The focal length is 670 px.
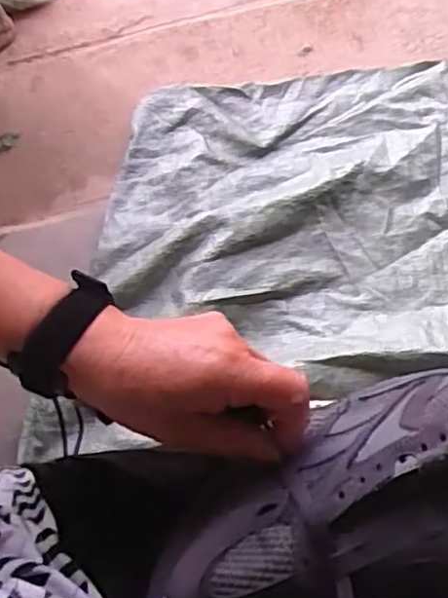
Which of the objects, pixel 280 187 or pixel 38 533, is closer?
pixel 38 533

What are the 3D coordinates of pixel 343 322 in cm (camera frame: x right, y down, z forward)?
(15.3, 3.0, 85.8)

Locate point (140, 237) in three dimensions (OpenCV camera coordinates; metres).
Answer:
(-0.114, -0.086, 0.933)

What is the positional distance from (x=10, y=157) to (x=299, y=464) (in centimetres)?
85.0

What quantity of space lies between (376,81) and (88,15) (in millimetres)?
560

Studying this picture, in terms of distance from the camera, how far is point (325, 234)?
35.77 inches

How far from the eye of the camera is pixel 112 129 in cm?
105.5

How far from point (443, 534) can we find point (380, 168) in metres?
0.681

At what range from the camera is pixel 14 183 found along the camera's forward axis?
104.6cm

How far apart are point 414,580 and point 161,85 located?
0.891 m

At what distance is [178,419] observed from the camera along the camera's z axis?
37.0 cm

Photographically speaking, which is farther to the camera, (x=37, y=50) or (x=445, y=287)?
(x=37, y=50)

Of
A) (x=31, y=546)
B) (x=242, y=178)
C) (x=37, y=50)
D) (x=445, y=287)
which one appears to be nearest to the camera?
(x=31, y=546)

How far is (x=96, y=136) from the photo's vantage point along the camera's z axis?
1.057 meters

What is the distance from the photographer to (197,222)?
91.4cm

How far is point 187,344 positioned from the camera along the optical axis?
1.200 ft

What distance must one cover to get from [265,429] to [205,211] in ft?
1.930

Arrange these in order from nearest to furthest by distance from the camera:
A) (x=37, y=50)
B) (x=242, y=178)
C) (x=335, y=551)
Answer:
(x=335, y=551), (x=242, y=178), (x=37, y=50)

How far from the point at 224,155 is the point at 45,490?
656 millimetres

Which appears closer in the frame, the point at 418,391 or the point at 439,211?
the point at 418,391

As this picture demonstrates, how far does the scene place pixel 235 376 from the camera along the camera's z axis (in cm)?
35.4

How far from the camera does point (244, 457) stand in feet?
1.273

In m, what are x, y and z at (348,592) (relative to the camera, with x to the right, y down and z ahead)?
(0.059, 0.137, 0.331)
